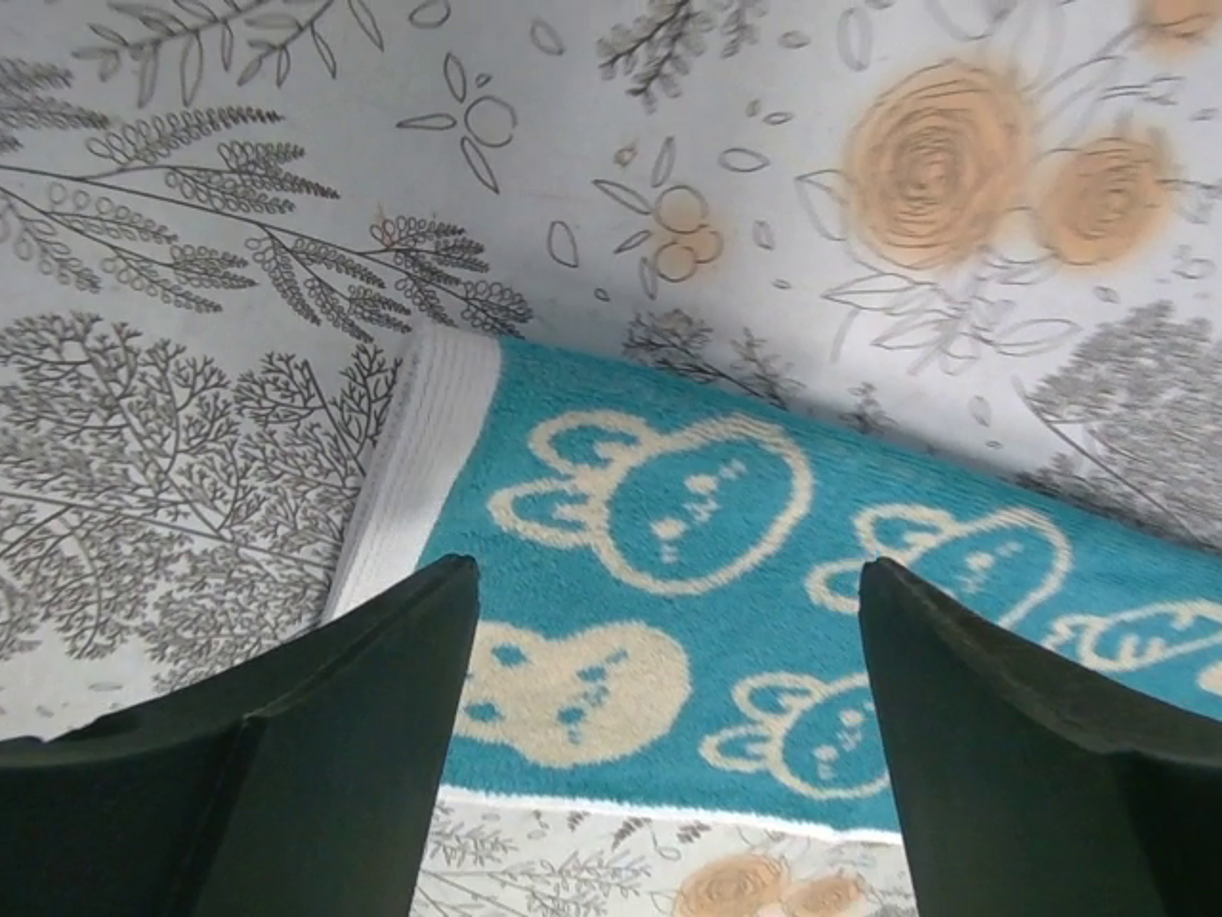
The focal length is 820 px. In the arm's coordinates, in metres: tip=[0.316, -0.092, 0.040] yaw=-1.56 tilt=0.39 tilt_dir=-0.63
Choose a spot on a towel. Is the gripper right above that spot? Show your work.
Towel: at (669, 514)
Where the gripper would land: (636, 487)
Offset right in the picture ~ 0.007 m
Offset up in the picture ~ -0.009 m
Picture right, in the arm's axes = (cos(yaw), sin(yaw)) = (cos(-1.56), sin(-1.56)) = (0.011, -1.000)
Picture up, in the arm's axes = (-sin(yaw), cos(yaw)) = (1.000, 0.011)
Move = offset right * picture right + offset up * picture up = 0.007 * (0.011, -1.000) + (-0.009) * (1.000, 0.011) = (-0.009, -0.007) m
New position = tip + move = (0.316, -0.092) + (-0.009, -0.007) = (0.307, -0.099) m
Distance to move = sqrt((-0.009)**2 + (-0.007)**2) = 0.011 m
Lined up (within 0.02 m)? 0.011 < 0.02, so yes
